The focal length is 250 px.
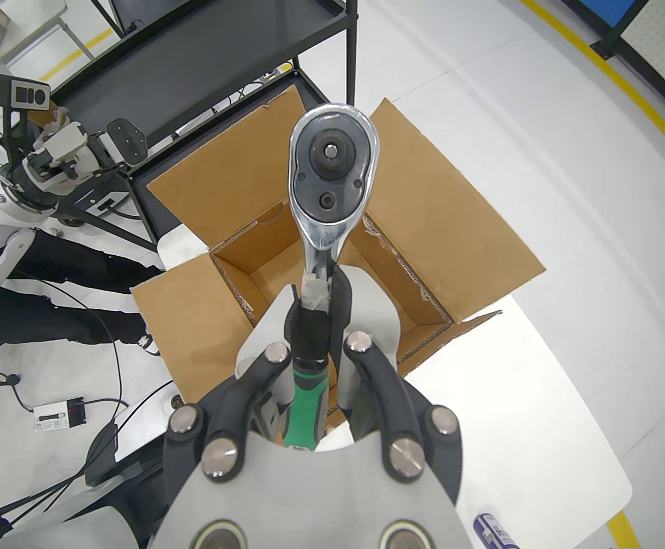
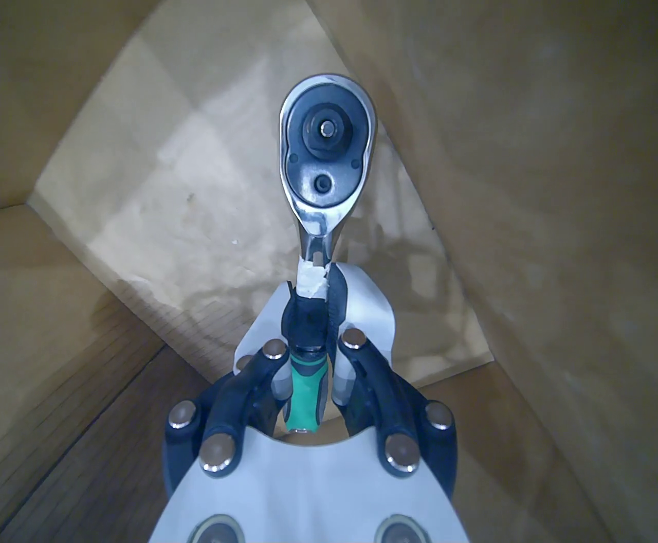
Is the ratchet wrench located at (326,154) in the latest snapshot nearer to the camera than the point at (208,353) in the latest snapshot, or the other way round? ratchet wrench located at (326,154) in the latest snapshot
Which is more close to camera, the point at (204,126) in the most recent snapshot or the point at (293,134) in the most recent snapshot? point at (293,134) in the most recent snapshot
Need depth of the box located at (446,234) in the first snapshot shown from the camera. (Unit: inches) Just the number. 13.0
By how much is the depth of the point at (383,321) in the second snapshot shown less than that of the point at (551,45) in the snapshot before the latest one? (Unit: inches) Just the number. 51.1
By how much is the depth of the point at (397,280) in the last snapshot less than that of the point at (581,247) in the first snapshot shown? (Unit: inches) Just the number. 36.1
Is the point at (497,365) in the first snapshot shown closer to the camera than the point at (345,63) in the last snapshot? No.
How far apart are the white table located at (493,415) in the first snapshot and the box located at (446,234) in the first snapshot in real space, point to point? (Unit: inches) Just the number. 14.4
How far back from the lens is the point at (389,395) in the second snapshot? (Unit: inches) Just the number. 2.7
